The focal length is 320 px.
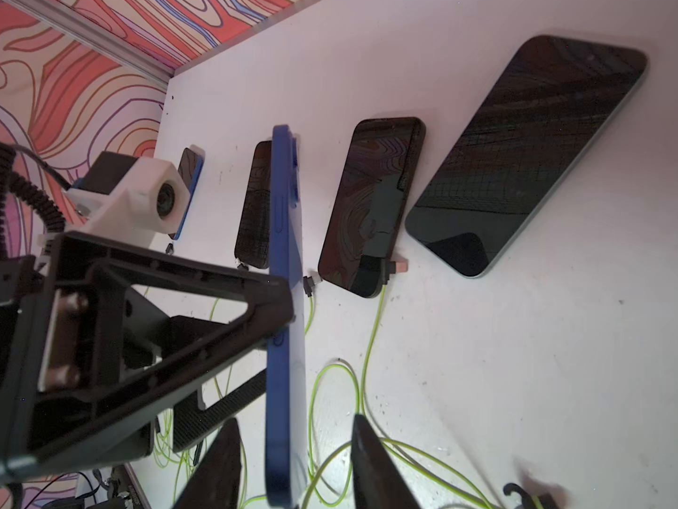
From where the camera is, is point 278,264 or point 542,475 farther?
point 542,475

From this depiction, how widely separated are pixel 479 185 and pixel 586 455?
0.161 m

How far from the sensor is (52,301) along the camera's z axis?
9.0 cm

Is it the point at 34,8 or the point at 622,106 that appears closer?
the point at 622,106

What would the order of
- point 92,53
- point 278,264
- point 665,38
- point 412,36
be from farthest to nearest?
point 92,53 > point 412,36 > point 665,38 > point 278,264

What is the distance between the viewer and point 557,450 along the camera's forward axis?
20.3 cm

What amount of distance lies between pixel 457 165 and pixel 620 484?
0.196 metres

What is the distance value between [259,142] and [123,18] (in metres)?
0.440

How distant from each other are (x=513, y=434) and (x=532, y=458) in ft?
0.044

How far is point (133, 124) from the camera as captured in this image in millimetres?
672

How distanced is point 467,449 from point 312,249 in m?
0.205

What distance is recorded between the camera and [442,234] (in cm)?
25.3

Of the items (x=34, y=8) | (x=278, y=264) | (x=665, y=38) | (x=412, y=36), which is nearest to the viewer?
(x=278, y=264)

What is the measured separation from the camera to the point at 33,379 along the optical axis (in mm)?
80

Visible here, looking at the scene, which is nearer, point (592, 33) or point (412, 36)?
point (592, 33)

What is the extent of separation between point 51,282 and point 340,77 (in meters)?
0.333

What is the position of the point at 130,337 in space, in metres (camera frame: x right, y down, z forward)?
(-0.100, 0.037, 0.139)

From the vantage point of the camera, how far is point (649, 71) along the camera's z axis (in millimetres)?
205

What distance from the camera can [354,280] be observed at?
0.295m

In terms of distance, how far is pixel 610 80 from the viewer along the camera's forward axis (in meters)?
0.208

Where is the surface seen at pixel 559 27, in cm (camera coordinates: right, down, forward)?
(14.6, -14.2, 23.4)

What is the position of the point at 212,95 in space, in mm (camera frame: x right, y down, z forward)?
(-223, -259, 528)

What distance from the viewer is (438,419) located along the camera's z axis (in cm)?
24.2
